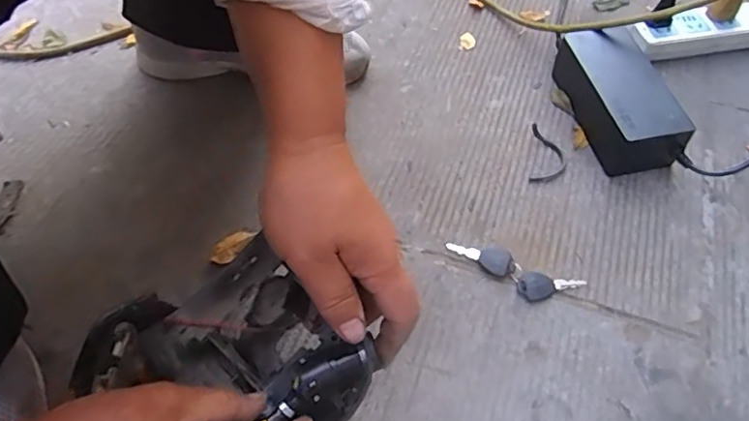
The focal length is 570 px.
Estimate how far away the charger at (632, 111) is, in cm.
59.8
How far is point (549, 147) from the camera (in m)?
0.573
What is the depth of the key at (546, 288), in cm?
49.3
